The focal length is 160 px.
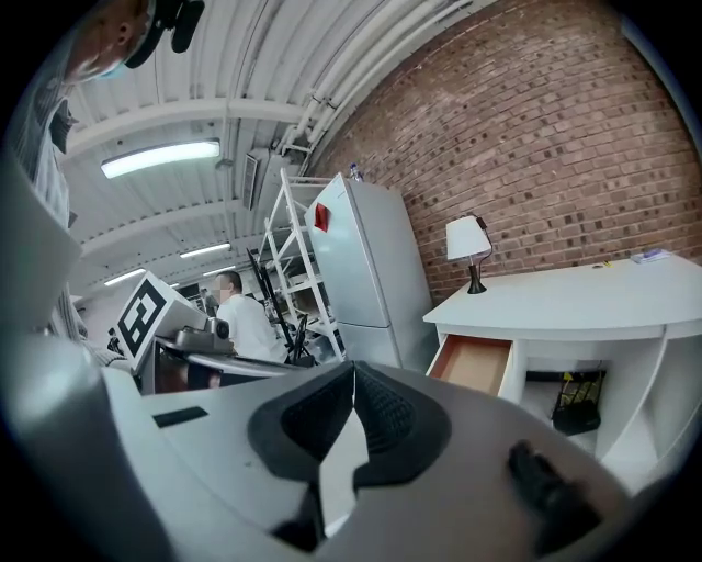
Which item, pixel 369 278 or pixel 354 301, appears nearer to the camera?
pixel 369 278

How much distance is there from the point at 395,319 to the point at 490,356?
1.685ft

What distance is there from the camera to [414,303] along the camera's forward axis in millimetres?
1058

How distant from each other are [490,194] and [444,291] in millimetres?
734

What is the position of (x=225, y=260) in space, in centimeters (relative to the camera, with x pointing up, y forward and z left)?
(49.3, 425.5, 388.2)

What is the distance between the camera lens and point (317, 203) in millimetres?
1021

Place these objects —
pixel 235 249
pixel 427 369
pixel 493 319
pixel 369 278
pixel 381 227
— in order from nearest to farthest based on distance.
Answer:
1. pixel 493 319
2. pixel 369 278
3. pixel 381 227
4. pixel 427 369
5. pixel 235 249

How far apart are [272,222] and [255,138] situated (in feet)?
3.858

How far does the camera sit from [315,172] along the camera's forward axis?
2.057 metres

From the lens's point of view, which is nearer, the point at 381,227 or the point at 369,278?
the point at 369,278

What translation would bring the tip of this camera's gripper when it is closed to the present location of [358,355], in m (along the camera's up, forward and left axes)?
(-0.521, 1.046, -0.035)

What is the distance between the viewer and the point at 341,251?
97.4 centimetres

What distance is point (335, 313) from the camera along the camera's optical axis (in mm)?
1230

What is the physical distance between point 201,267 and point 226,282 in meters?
4.393

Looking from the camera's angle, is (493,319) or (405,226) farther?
(405,226)

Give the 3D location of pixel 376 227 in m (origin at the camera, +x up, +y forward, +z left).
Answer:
(0.284, 0.929, -0.129)

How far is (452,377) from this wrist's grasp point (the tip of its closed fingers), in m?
0.752

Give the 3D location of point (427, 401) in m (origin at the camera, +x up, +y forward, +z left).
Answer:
(-0.050, 0.055, -0.029)

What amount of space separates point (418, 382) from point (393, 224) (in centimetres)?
107.0

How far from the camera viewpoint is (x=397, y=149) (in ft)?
3.714

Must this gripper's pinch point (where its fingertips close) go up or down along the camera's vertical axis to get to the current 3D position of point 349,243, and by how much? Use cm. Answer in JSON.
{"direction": "up", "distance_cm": 24.0}

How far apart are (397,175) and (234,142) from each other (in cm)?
205.6

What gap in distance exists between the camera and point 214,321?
13.4 cm

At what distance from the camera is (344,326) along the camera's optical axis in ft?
3.841

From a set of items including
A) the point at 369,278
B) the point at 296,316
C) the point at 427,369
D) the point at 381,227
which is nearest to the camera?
the point at 369,278

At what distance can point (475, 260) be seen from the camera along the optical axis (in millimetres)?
797

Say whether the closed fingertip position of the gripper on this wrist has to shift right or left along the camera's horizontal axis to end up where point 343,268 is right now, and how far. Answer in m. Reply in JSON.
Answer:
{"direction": "left", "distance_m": 0.056}
